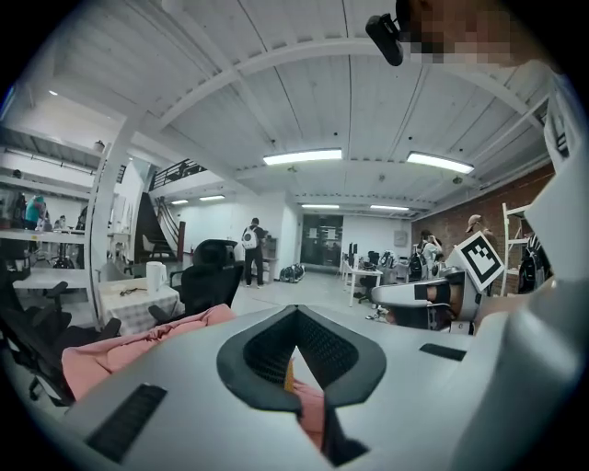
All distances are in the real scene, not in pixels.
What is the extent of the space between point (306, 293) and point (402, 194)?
4078 millimetres

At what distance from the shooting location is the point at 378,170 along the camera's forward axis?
2.628m

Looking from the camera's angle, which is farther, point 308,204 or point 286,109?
point 308,204

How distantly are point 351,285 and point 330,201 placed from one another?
2.771 meters

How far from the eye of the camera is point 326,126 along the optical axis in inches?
66.57

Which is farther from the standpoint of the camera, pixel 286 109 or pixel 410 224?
pixel 410 224

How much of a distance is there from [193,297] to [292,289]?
10.331 ft

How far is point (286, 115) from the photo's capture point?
155.9cm

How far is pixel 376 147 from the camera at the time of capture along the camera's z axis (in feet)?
6.369

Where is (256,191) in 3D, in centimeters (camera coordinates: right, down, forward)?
(-121.9, -146.0, 428.4)

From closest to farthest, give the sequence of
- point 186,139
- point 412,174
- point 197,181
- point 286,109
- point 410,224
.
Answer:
point 286,109 < point 186,139 < point 412,174 < point 197,181 < point 410,224

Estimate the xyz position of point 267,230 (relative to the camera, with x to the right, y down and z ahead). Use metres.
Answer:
(-0.836, -0.201, 4.290)

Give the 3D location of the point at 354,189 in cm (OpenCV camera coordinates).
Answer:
(179.4, -141.8, 379.3)

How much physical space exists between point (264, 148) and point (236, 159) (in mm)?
826

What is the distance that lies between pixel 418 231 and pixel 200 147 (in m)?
7.333

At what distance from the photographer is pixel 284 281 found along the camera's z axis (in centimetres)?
417.3

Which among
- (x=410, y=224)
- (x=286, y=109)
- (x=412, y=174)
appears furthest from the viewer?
(x=410, y=224)

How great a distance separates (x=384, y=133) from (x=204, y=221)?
19.573 ft

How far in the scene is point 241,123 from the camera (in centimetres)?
171.1

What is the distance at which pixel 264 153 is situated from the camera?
8.198 feet

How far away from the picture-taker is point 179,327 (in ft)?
1.177

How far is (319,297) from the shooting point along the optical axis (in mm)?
3094
